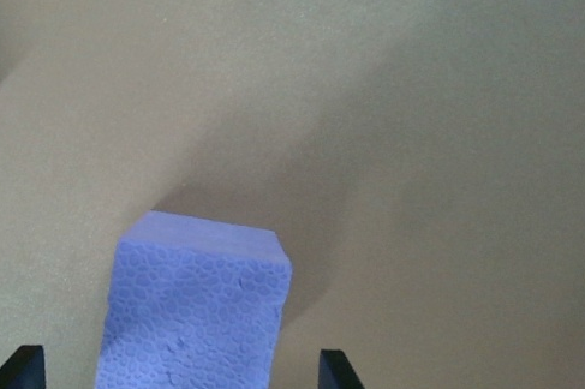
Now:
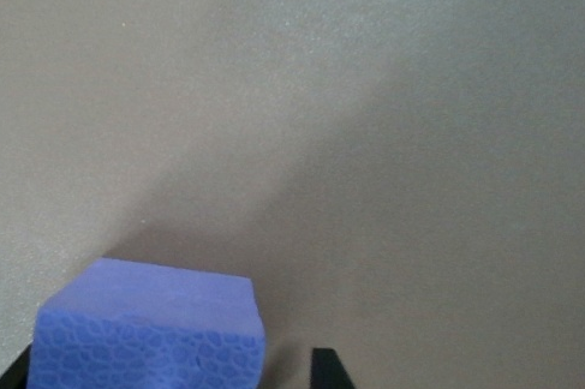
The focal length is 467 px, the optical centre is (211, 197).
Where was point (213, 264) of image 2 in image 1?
[242, 219]
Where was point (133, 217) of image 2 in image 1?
[176, 181]
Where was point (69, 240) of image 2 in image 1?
[122, 202]
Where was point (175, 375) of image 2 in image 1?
[222, 291]
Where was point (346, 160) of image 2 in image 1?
[353, 129]
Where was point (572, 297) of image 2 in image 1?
[544, 241]
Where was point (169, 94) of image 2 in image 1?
[204, 77]
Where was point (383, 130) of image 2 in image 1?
[384, 103]
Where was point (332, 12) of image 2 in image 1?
[339, 5]
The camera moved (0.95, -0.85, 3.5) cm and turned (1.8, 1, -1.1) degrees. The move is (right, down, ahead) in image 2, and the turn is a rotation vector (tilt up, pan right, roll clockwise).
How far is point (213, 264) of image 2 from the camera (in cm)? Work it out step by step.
Same point in image 1: (242, 219)
Lens distortion: small
With the camera's turn undone = (242, 219) rotated by (-1.8, -1, 1.1) degrees = (233, 234)
Shift in y = 234 - 264 = -30 px
Pixels from centre = 234 - 197 = 37 px
Depth = (focal length * move down - pixels from centre * move ahead) / shift = (467 * (-0.85) - 37 * 3.5) / (-30) = (-396.95 - 129.5) / (-30) = -526.45 / (-30) = 17.5 cm
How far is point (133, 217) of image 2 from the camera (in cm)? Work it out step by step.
Same point in image 1: (176, 181)
Lens distortion: small
With the camera's turn undone = (176, 181) rotated by (-1.8, -1, 1.1) degrees = (168, 195)
Shift in x = 168 - 133 = 35 px
Pixels from centre = 168 - 211 = -43 px
Depth = (focal length * move right - pixels from centre * move ahead) / shift = (467 * 0.95 - (-43) * 3.5) / 35 = (443.65 - (-150.5)) / 35 = 594.15 / 35 = 17.0 cm
